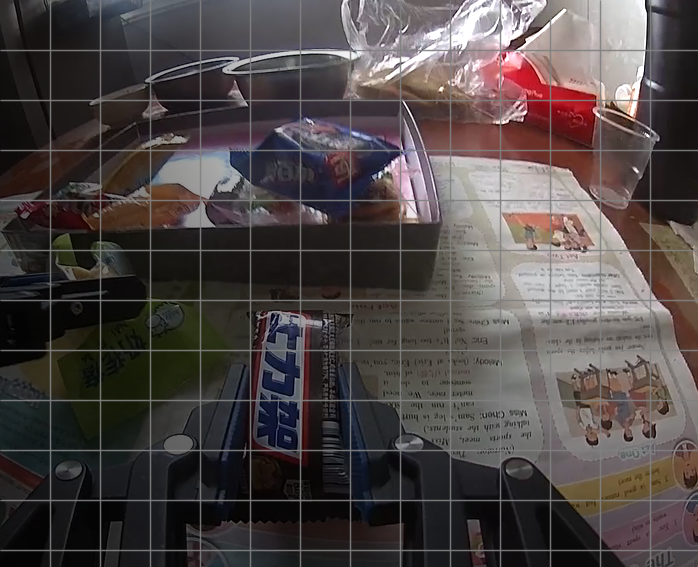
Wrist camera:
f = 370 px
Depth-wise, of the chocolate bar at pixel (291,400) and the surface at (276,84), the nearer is the chocolate bar at pixel (291,400).
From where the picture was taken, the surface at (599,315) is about 6.6 inches away.
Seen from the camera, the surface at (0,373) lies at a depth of 5.4 inches.
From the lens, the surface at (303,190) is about 6.7 inches away.
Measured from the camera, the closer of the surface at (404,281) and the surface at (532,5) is the surface at (404,281).
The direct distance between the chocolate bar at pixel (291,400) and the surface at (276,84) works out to 14.6 inches.
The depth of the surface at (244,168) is 7.0 inches.
